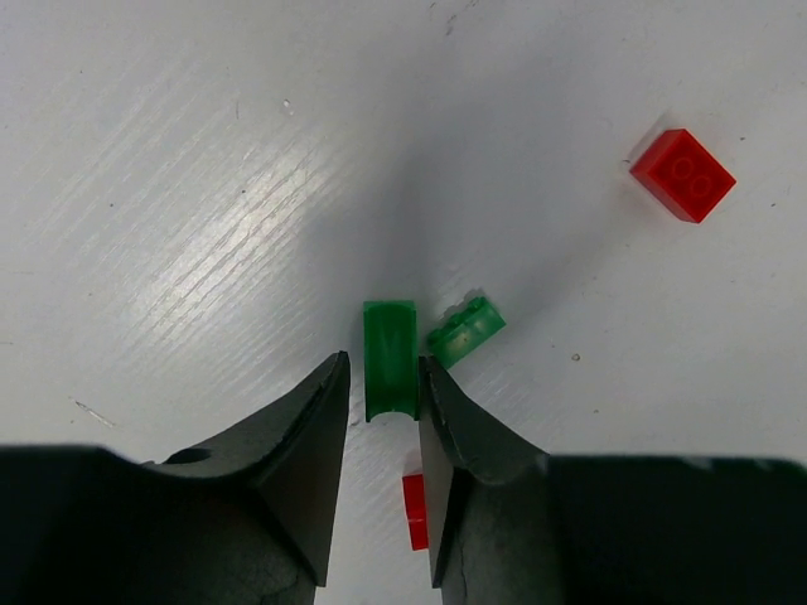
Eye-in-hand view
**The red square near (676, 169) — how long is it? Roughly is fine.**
26 millimetres

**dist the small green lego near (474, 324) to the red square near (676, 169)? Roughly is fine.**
73 millimetres

